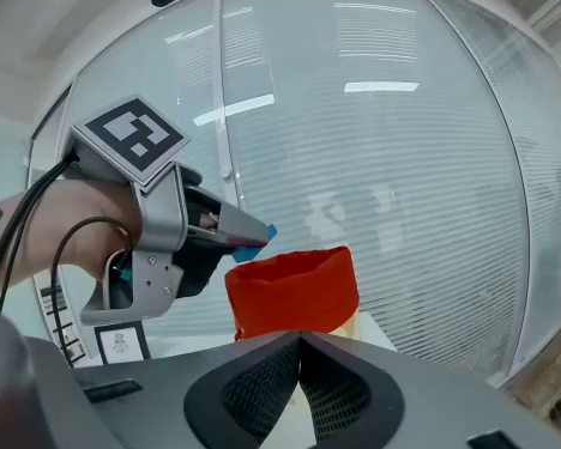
Q1. Not the pixel distance, the real one: how far is pixel (143, 299) from pixel (291, 157) (centimeters)? No need to be exact. Answer in JSON.
A1. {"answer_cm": 45}

Q2. Pixel (351, 350) is how far from the camera (centimeters)? No need to be exact. Answer in JSON.
A2. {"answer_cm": 8}

Q3. What depth would a depth sensor at the camera report for pixel (337, 102) (centimeters)? No need to be exact. Answer in JSON.
A3. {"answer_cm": 46}

